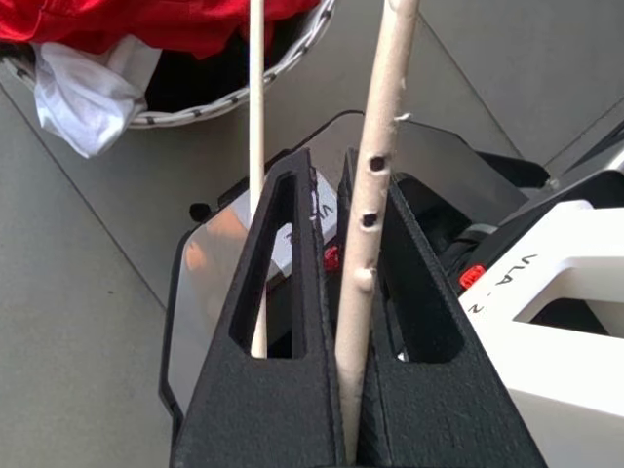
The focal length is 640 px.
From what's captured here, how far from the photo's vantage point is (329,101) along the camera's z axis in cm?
98.4

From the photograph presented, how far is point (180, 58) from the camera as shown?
23.90 inches

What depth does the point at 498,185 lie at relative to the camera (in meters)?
0.78

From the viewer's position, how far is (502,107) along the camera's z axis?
108.2 cm

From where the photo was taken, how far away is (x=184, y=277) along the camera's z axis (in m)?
0.65

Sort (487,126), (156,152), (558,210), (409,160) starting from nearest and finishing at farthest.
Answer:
1. (558,210)
2. (409,160)
3. (156,152)
4. (487,126)

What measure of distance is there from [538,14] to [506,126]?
21.7cm

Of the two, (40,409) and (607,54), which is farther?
(607,54)

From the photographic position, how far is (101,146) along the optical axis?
53.4cm

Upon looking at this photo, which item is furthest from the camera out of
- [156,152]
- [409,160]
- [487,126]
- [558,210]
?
[487,126]

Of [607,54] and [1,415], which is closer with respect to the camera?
[1,415]

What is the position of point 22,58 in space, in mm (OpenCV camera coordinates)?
(-256, -156, 536)

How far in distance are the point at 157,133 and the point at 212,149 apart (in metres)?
0.08

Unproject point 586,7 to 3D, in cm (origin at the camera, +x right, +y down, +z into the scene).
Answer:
(49.0, -40.8, 114.8)

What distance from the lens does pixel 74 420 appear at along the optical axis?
2.783ft

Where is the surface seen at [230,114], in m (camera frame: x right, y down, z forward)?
(-0.122, -0.177, 0.924)

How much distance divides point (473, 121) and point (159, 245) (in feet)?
1.81

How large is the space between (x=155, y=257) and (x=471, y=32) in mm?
642

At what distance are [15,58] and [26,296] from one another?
40.6cm

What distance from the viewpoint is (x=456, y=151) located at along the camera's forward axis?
76.9 centimetres

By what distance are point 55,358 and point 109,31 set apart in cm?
49.9

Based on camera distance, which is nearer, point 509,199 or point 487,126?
point 509,199

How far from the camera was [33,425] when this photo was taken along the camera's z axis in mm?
832
